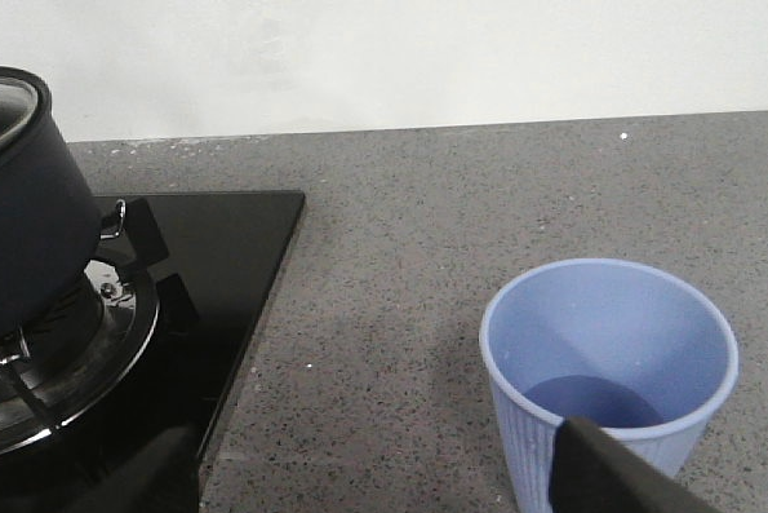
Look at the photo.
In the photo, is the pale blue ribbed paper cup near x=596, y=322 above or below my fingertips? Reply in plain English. In the photo, the pale blue ribbed paper cup near x=596, y=322 is above the fingertips.
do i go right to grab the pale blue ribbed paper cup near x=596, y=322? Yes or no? Yes.
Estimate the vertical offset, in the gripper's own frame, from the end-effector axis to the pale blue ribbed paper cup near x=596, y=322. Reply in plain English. It's 3.0 centimetres down in the gripper's frame.
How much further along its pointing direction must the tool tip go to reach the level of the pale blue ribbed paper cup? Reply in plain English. 13.9 centimetres along the approach axis.
